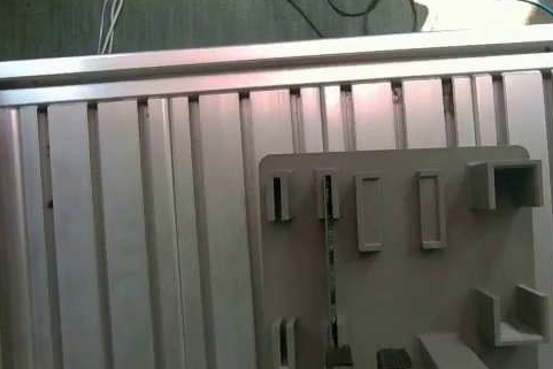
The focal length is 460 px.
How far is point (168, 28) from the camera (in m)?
1.194
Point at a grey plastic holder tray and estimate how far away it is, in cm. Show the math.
Location: (434, 223)
Opposite edges: (257, 297), (534, 286)
Size in pixels = sqrt((534 - 257)^2 + (297 - 286)^2) = 277 px
Physical size ≈ 21.2 cm
Depth = focal length * physical size / size in pixels = 460 * 21.2 / 277 = 35.2 cm
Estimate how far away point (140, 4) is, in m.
1.196
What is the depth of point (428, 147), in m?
0.348
